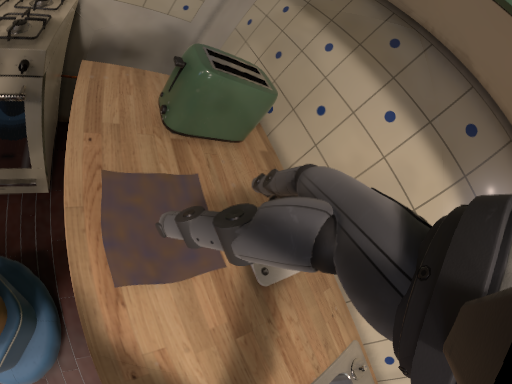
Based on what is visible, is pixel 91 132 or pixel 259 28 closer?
pixel 91 132

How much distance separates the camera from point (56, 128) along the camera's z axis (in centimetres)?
117.2

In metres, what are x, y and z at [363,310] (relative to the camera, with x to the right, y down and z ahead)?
(0.033, 0.036, 0.062)

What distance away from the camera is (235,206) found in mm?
120

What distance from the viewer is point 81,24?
2.546 ft

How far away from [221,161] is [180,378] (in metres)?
0.494

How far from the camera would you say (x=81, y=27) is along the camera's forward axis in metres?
0.790

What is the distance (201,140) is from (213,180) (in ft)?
0.411

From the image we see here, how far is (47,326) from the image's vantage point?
0.573m

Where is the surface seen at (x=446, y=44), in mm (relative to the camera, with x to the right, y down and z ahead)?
(449, -348, 357)

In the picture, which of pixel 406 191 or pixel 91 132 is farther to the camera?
pixel 406 191

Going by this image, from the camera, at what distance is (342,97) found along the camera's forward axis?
606 millimetres

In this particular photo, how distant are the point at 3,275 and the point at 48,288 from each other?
273 millimetres

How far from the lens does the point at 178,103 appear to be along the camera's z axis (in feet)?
1.601

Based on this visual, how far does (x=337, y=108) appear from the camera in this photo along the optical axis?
0.620m

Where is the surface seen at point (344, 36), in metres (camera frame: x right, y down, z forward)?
(0.266, -0.467, 0.577)

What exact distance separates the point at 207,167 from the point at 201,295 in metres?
0.301

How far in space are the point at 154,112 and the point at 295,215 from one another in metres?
0.577

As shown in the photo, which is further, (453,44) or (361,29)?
(361,29)

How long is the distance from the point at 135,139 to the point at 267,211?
0.479 meters

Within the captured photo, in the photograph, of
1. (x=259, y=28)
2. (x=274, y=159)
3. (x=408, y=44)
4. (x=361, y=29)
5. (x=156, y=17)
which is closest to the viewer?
(x=408, y=44)

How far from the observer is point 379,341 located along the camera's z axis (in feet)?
1.697

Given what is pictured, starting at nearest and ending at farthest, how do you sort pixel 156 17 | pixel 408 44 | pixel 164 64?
1. pixel 408 44
2. pixel 156 17
3. pixel 164 64
